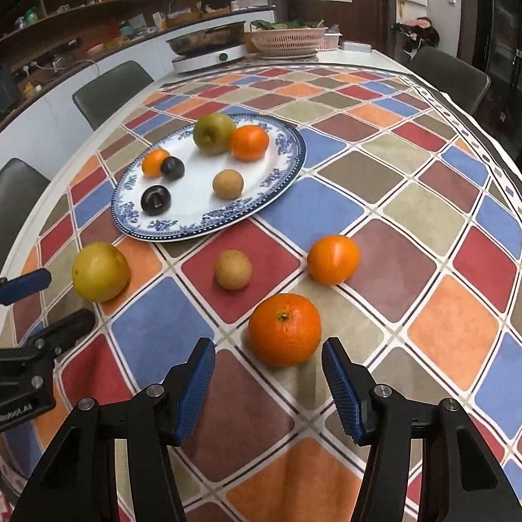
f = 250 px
**Let's figure out how wide the big orange at (285, 329) is.**
0.040 m

**Before I do anything, I need to know how wide the kiwi at (233, 269) is.**
0.024 m

**I want to know how far the yellow pear at (101, 271) is from the blue-patterned white plate at (184, 229).**
0.073 m

